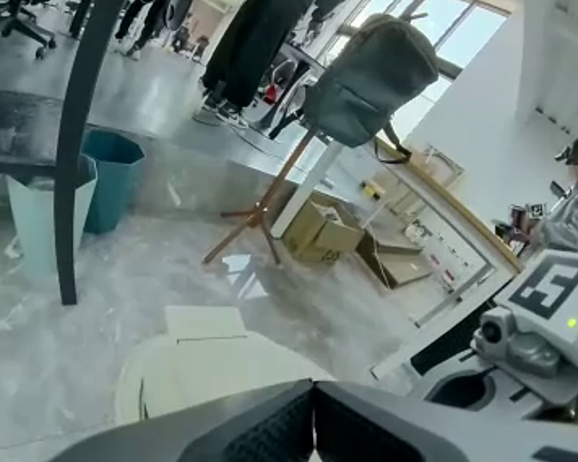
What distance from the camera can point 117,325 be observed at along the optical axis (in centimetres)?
58.0

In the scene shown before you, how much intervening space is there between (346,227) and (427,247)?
8.526ft

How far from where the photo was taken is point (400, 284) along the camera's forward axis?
6.349ft

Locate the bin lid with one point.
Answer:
(198, 368)

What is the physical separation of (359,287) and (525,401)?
1570mm

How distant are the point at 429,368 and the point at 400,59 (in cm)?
138.2

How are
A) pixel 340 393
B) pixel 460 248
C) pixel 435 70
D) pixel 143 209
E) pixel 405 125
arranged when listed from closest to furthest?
pixel 340 393
pixel 435 70
pixel 143 209
pixel 460 248
pixel 405 125

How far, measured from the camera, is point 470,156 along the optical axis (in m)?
3.05

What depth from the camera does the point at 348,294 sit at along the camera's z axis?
4.681 feet

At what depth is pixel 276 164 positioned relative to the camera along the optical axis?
1.49 meters

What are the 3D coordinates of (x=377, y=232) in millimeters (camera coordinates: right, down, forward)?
(821, 6, 2194)

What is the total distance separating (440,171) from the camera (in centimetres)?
331.0

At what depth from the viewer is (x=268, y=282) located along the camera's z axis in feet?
3.60

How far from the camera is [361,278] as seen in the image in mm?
1722

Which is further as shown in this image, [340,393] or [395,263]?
[395,263]

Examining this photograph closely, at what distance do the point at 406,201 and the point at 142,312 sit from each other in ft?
11.87

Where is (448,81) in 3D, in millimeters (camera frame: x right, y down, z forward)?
(2687, -2689, 3472)

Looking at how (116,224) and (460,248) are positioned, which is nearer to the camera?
(116,224)
